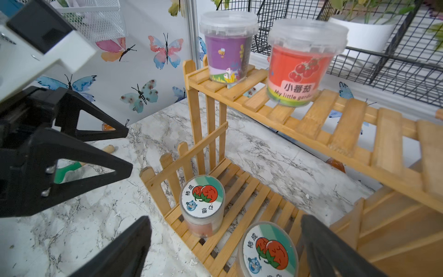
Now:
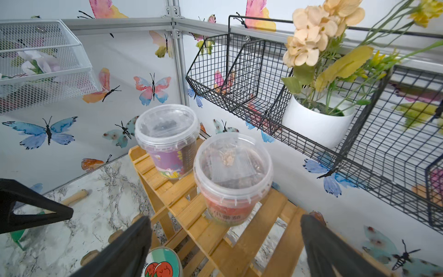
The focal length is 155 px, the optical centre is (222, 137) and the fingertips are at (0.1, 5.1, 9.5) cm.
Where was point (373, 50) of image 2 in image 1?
out of view
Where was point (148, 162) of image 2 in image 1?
[203, 74]
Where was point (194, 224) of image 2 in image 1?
[261, 109]
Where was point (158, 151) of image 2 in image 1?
[227, 37]
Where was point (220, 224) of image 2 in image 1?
[284, 106]
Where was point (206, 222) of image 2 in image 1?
[270, 108]
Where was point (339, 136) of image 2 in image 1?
[383, 44]
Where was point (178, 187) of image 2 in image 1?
[235, 89]
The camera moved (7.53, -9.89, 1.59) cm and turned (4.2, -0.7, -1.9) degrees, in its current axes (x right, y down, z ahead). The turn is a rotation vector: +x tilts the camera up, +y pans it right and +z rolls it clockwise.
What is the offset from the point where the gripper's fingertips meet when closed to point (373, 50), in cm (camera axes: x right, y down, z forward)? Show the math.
In image 1: out of view, so can't triangulate
Estimated depth ≈ 17.7 cm
Right of the camera ≈ 17.3 cm
Down from the camera ≈ -9.3 cm
From the fingertips = (right, down, depth) - fingertips = (17.3, -9.3, 17.7) - (0.1, 5.1, 9.5) = (17.2, -14.4, 8.2) cm
Between the fingers? no
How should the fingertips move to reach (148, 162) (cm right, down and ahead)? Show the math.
In image 1: (203, 74)
Lens distortion: small, but non-square pixels can throw off triangulation
Estimated depth ≈ 21.3 cm
Right of the camera ≈ -10.2 cm
Down from the camera ≈ 3.2 cm
From the fingertips = (right, down, depth) - fingertips = (-10.2, 3.2, 21.3) - (0.1, 5.1, 9.5) = (-10.3, -1.9, 11.8) cm
Between the fingers? no
